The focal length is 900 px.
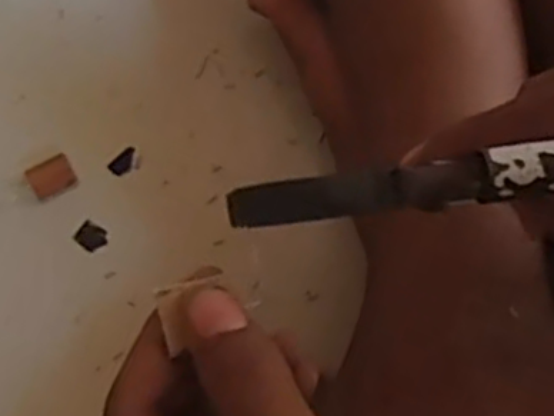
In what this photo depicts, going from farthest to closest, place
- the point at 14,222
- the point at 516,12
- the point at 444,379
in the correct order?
the point at 14,222
the point at 516,12
the point at 444,379

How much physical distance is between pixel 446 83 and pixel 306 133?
100 millimetres

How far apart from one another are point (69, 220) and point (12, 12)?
12.3 cm

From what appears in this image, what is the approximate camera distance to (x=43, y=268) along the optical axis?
47.3cm

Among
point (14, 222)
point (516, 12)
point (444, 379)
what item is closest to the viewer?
point (444, 379)

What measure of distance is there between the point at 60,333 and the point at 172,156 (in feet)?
0.369

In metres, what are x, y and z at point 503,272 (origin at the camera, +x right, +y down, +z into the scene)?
(0.096, 0.027, 0.391)

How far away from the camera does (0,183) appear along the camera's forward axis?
478 millimetres

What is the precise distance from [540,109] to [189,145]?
0.247m

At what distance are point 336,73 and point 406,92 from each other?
0.039 metres

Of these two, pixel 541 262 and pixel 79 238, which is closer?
pixel 541 262

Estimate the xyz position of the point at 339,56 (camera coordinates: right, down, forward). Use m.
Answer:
(0.030, -0.073, 0.446)

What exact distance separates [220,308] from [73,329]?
0.807 ft

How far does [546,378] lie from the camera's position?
368 mm

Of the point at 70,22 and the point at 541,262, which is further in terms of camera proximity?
the point at 70,22

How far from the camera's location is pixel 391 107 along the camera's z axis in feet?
1.423

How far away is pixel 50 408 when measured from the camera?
0.463 m

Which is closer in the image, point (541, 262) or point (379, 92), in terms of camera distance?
point (541, 262)

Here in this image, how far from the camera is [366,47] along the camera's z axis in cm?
43.5

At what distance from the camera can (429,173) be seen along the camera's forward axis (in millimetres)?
267

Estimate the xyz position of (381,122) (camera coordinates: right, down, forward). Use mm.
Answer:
(50, -41, 439)

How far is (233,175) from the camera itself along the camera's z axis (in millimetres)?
492

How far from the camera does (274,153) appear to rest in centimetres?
49.5
